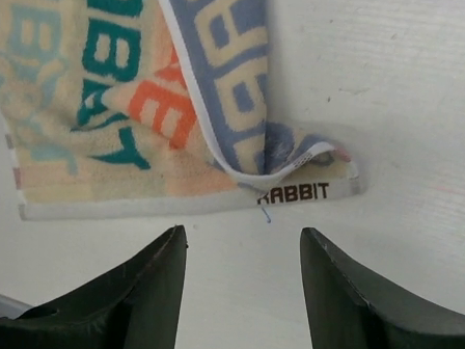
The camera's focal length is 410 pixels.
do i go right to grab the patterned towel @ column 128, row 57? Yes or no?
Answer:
No
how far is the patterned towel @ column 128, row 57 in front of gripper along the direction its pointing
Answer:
0.15 m
